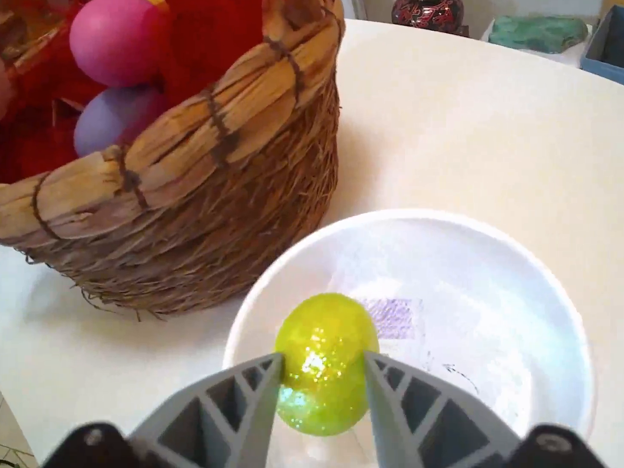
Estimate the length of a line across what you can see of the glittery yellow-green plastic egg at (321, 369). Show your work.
Real size ≈ 4.4 cm
Edge pixels: (310, 434), (336, 293)
Size in pixels = √((336 − 310)² + (434 − 293)²) = 143 px
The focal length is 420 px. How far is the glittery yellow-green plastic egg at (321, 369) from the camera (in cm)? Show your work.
Distance = focal length × real size ÷ size in pixels = 420 × 4.4 ÷ 143 = 12.9 cm
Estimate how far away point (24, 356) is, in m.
0.260
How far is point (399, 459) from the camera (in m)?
0.080
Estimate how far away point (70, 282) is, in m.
0.291
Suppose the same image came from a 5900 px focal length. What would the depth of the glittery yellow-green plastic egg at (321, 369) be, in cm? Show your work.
Distance = focal length × real size ÷ size in pixels = 5900 × 4.4 ÷ 143 = 181.5 cm
